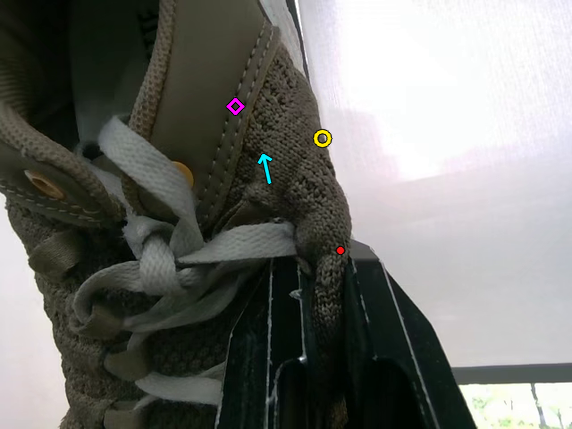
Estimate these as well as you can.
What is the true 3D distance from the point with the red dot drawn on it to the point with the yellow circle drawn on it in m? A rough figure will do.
Around 0.03 m
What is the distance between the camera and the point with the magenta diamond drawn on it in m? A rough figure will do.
Around 0.08 m
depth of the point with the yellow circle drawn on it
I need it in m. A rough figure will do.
Around 0.08 m
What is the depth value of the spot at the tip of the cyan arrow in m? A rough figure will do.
Around 0.08 m
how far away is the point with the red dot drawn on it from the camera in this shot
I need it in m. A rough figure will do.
Around 0.08 m
